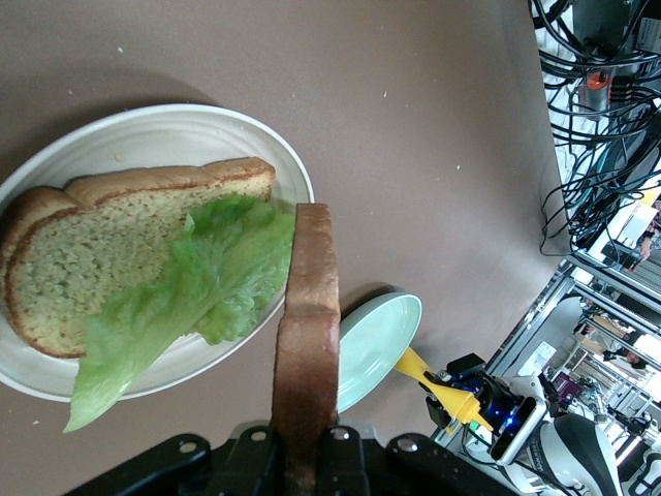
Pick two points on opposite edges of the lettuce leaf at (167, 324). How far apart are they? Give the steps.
Physical size ≈ 15.9 cm
Edge pixels: (65, 428), (279, 212)
Size in the image = √((279 − 65)² + (428 − 212)²) = 304 px
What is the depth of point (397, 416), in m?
0.90
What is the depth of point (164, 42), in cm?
18.7
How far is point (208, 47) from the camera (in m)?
0.20
